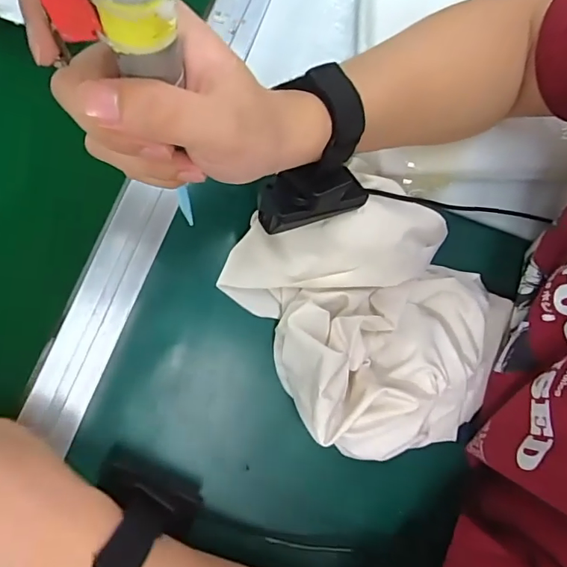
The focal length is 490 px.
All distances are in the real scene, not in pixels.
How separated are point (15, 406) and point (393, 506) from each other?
11.42 inches

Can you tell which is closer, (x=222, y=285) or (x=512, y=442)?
(x=512, y=442)

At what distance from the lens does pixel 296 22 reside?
1.313 feet

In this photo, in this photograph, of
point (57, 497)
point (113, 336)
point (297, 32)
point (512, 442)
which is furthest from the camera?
point (297, 32)

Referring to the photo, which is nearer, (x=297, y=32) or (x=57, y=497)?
(x=57, y=497)

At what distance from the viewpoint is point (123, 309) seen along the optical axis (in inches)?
14.11

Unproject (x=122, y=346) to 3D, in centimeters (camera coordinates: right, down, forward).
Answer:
(-11.7, 4.6, 35.6)

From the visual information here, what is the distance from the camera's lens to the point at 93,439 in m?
0.337

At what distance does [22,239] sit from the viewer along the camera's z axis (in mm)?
379

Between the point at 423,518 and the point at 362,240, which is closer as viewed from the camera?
the point at 362,240

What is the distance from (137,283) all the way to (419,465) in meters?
0.259

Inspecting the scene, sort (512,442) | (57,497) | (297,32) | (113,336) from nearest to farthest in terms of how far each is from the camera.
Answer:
(57,497) → (512,442) → (113,336) → (297,32)

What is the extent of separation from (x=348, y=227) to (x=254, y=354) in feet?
0.403

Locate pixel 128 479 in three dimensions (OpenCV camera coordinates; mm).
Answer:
(-100, 126, 315)

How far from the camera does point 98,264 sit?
36.1 centimetres

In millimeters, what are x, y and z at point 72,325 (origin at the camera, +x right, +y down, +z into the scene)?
(-154, 30, 355)

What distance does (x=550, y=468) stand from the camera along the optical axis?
27.9cm

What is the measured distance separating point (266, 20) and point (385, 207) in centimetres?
18.9

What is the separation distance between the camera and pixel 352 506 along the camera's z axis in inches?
14.84

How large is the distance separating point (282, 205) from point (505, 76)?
18.4cm

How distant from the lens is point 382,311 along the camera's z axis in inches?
14.21

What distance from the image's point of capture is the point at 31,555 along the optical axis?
0.855ft

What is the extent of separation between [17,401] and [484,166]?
0.398 meters
